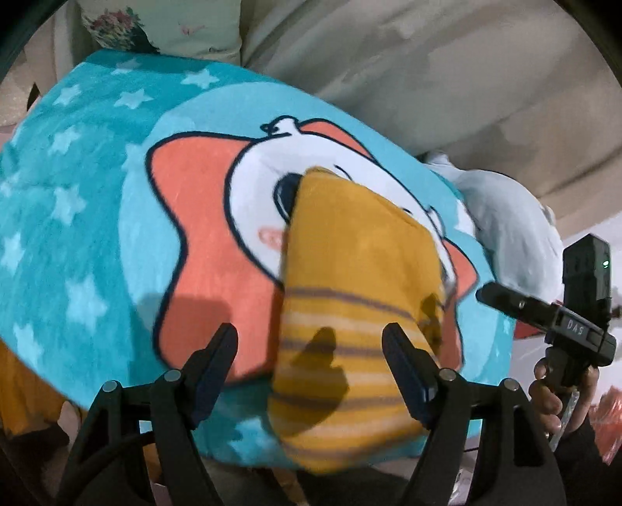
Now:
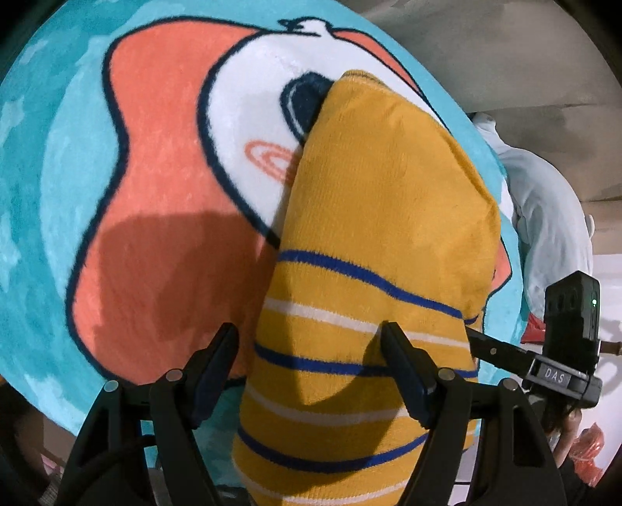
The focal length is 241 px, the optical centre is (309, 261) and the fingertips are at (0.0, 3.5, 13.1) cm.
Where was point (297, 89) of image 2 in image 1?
[282, 187]
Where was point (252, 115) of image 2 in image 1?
[258, 209]
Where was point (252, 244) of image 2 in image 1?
[273, 297]
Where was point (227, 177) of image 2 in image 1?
[251, 254]
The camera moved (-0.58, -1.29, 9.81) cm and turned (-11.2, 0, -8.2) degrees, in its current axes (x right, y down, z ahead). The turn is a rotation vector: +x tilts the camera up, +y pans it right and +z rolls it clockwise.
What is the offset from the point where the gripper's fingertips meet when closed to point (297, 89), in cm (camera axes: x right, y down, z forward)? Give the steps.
Same point in image 1: (282, 187)
Lens distortion: too large to triangulate
Depth ≈ 13.9 cm
Right of the camera ≈ -0.9 cm
Down from the camera ≈ -12.2 cm
Offset = (right, down, depth) − fingertips = (-0.9, -12.2, 13.9) − (0.0, 3.5, 13.1) = (-0.9, -15.7, 0.8) cm
Would closing now pinch that exact spot? no
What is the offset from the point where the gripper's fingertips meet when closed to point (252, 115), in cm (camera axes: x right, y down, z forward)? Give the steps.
Same point in image 1: (258, 209)
Lens distortion: too large to triangulate
Depth ≈ 12.6 cm
Right of the camera ≈ -3.5 cm
Down from the camera ≈ -9.0 cm
Offset = (right, down, depth) − fingertips = (-3.5, -9.0, 12.6) − (0.0, 3.5, 13.1) = (-3.5, -12.5, -0.5) cm
Would closing now pinch that exact spot? no
